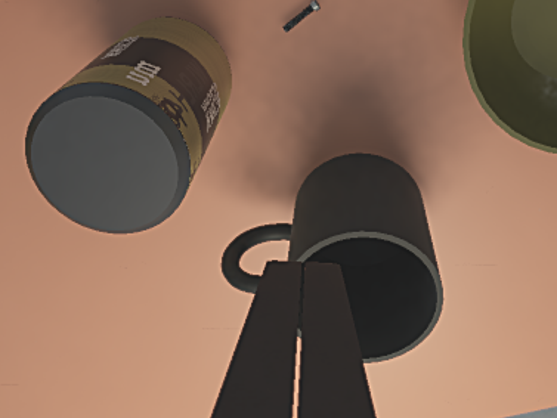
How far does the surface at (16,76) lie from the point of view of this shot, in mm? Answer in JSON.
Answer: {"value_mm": 386}
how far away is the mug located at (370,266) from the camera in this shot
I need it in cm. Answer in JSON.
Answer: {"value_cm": 41.9}
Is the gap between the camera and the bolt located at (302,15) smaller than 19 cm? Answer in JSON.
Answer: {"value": false}
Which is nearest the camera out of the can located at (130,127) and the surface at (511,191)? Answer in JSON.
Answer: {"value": "can located at (130,127)"}
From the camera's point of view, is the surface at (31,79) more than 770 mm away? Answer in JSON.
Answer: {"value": false}
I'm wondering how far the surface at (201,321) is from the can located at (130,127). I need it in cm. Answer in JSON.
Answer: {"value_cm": 22.2}
